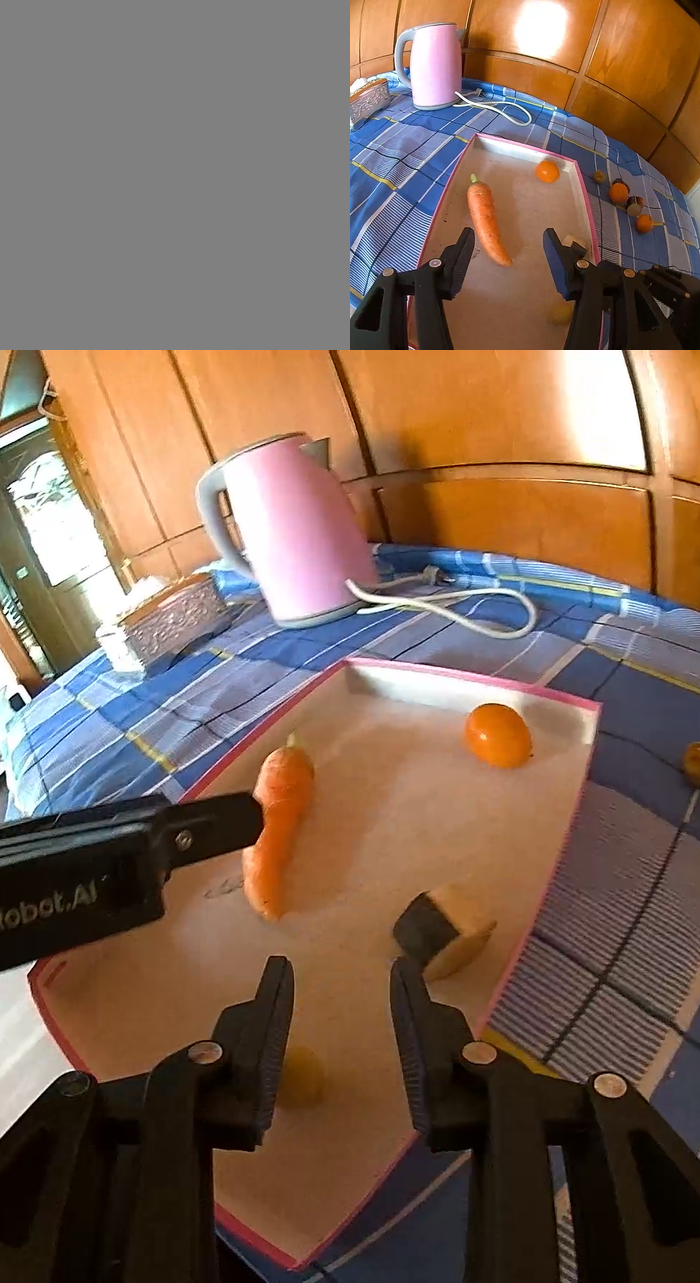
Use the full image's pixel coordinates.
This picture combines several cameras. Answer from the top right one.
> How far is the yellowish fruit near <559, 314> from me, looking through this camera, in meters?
0.129m.
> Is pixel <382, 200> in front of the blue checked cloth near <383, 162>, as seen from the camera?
Yes.
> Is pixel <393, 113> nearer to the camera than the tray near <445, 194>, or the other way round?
The tray near <445, 194>.
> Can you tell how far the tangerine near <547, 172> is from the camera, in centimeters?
25.2cm.
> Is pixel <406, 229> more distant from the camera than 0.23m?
No.
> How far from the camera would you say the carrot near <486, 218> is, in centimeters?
16.3cm.
